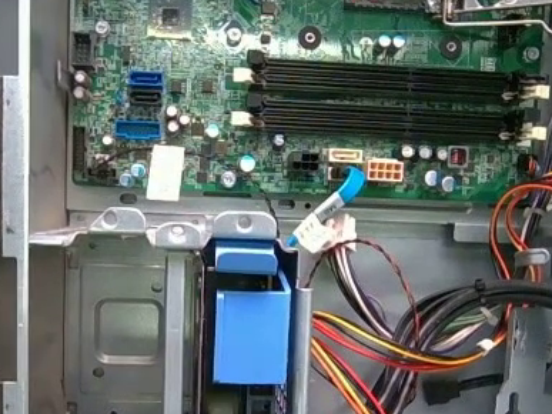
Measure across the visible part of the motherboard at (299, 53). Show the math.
Actual size ≈ 24.2 cm
Opposite edges: (72, 49), (539, 58)
Size in the image = sqrt((539 - 72)^2 + (58 - 49)^2) = 467 px
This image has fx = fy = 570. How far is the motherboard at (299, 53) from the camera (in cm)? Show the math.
Distance = focal length * actual size / size in the image = 570 * 24.2 / 467 = 29.5 cm
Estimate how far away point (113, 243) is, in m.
0.305
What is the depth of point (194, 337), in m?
0.160
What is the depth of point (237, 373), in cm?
15.8
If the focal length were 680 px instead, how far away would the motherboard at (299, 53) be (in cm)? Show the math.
Distance = focal length * actual size / size in the image = 680 * 24.2 / 467 = 35.2 cm
